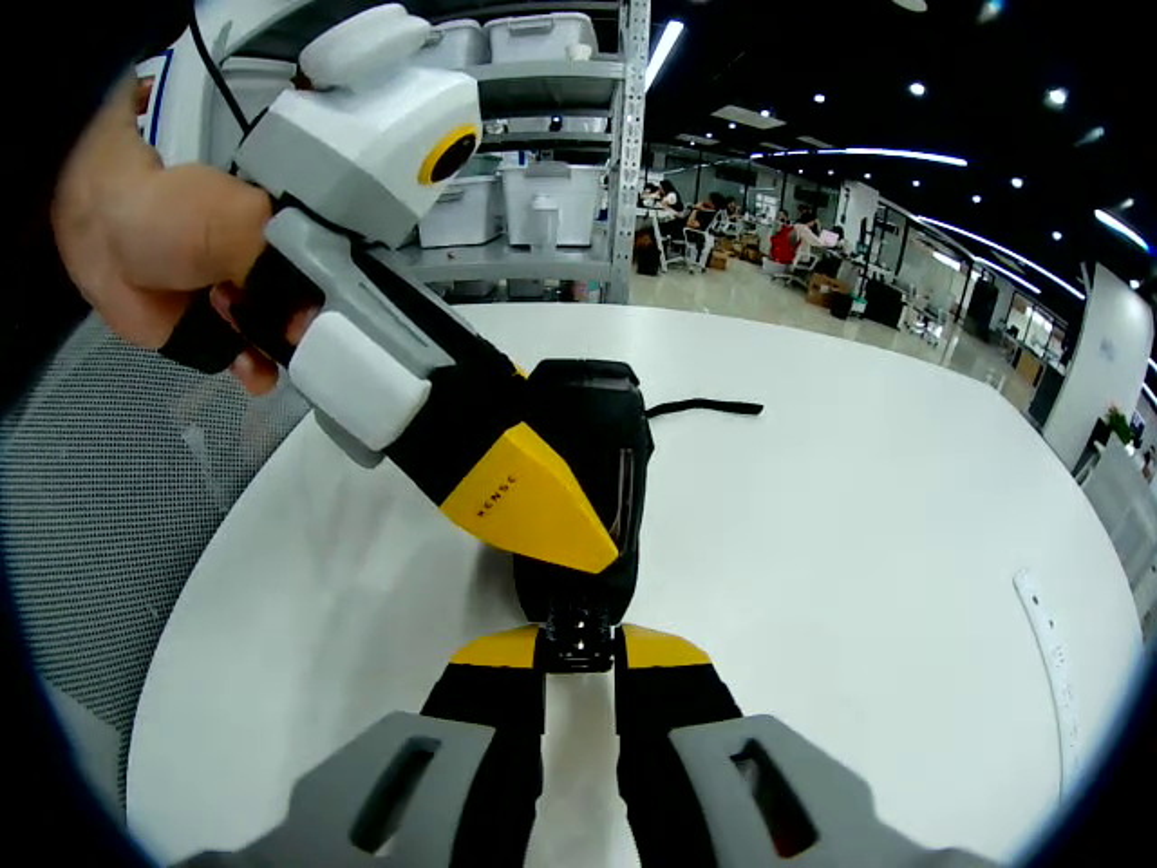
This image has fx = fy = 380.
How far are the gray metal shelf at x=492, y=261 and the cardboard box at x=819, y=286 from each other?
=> 4079 mm
